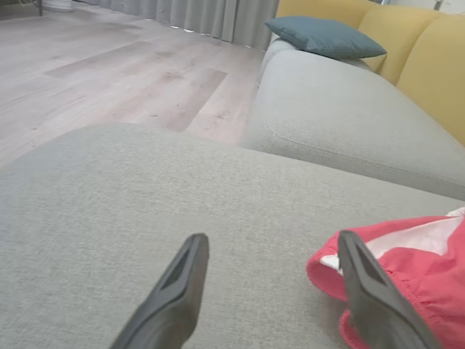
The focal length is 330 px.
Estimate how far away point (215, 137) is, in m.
1.363
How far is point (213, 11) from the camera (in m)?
3.324
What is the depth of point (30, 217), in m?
0.256
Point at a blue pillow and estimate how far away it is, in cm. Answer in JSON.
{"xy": [322, 36], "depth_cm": 156.5}
